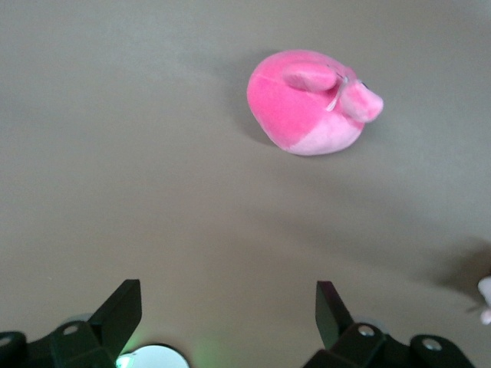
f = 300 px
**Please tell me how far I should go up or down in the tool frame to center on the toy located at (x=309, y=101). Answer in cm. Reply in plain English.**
It's 15.0 cm up in the gripper's frame.

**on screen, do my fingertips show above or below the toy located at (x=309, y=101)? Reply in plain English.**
In the frame, the fingertips are below the toy located at (x=309, y=101).

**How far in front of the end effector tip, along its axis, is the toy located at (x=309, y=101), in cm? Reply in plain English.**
About 21.6 cm.

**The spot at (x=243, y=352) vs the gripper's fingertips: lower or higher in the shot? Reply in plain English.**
The spot at (x=243, y=352) is lower in the shot.

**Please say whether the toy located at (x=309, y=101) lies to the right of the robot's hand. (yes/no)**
Yes.

